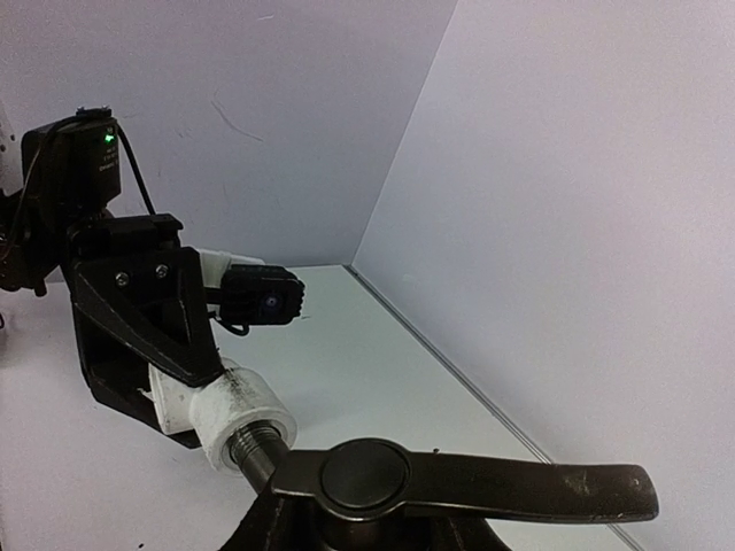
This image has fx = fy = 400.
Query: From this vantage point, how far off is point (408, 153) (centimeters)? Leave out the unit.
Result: 81.7
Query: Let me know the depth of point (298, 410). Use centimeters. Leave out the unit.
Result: 50.5
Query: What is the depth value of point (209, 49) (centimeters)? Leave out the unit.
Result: 49.6
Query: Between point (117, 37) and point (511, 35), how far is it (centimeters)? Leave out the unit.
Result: 65.9
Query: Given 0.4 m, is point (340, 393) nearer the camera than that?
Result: No
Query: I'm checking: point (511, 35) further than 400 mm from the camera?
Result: Yes
